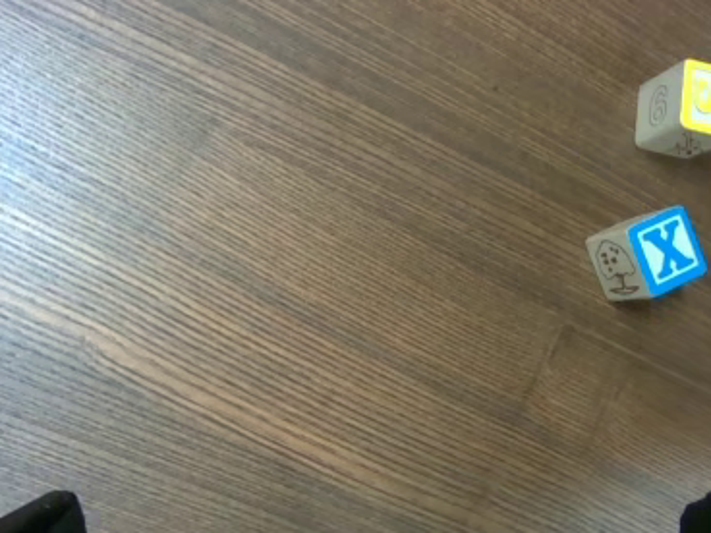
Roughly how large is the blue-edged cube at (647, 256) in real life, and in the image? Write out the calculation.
True size ~ 4.2 cm
Edges: (597, 276), (696, 237)
Apparent size = sqrt((696 - 597)**2 + (276 - 237)**2) = 106 px
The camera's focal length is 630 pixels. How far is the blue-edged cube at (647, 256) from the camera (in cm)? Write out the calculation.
Depth = focal length * true size / apparent size = 630 * 4.2 / 106 = 25.0 cm
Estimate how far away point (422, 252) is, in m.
0.257
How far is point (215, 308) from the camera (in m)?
0.235
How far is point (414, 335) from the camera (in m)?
0.254
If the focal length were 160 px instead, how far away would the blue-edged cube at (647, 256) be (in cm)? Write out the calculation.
Depth = focal length * true size / apparent size = 160 * 4.2 / 106 = 6.3 cm
